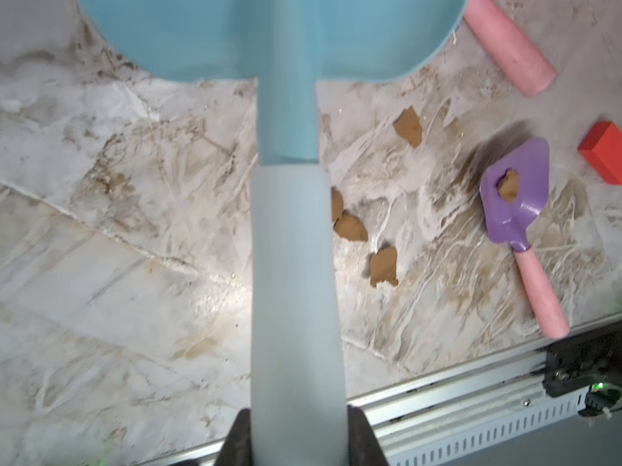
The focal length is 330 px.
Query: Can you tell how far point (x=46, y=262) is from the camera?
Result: 9.4 inches.
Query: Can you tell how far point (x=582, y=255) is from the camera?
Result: 14.4 inches.
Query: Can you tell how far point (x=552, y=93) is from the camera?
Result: 12.1 inches.
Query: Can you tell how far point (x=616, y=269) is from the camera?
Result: 15.2 inches.
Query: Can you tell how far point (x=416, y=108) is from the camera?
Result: 11.0 inches.
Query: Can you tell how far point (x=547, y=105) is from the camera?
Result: 12.1 inches.
